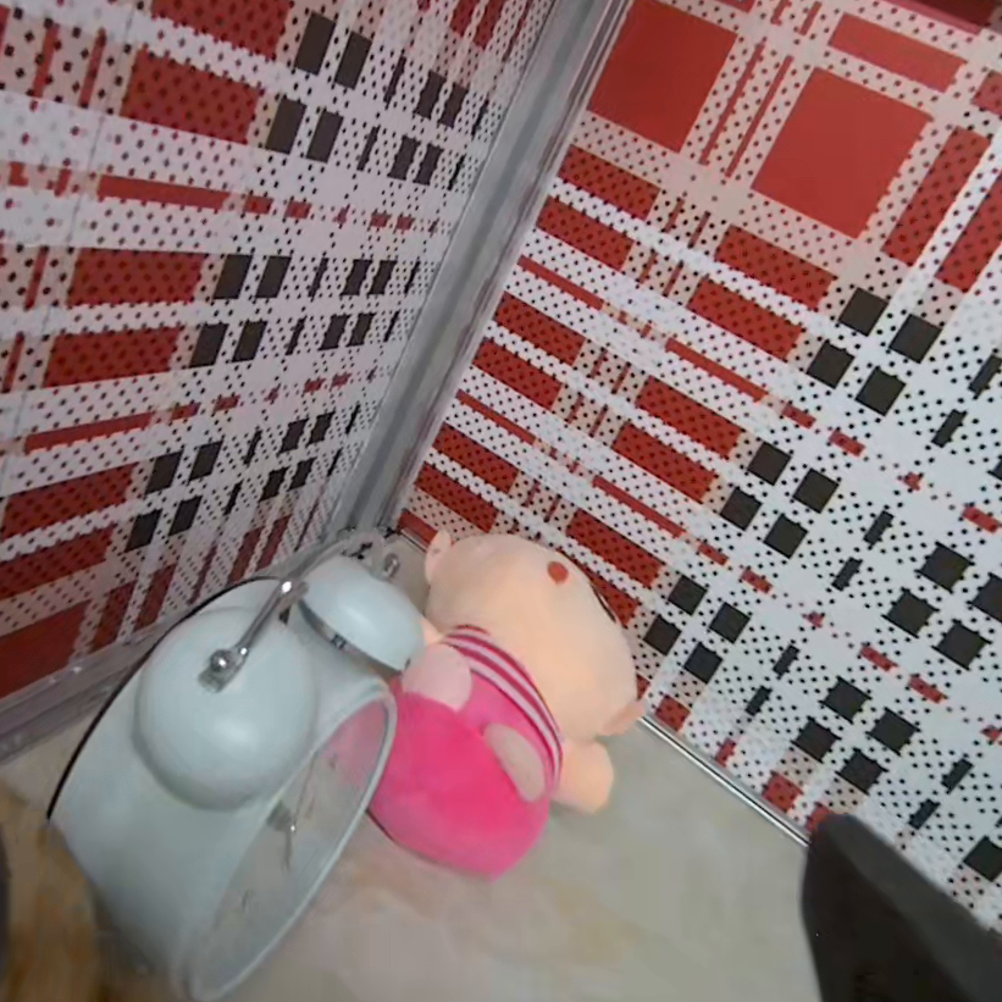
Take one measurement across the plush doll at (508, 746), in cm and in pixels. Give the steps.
Physical size ≈ 14.6 cm
Edges: (479, 874), (553, 552)
Apparent size = √((553 − 479)² + (874 − 552)²) = 330 px
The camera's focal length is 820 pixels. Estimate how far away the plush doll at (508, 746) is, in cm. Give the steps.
Depth = focal length × physical size / apparent size = 820 × 14.6 / 330 = 36.3 cm
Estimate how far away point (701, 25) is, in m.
0.498
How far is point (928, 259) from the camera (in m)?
0.463
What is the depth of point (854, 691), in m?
0.519
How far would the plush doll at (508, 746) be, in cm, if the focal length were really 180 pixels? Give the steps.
Depth = focal length × physical size / apparent size = 180 × 14.6 / 330 = 8.0 cm
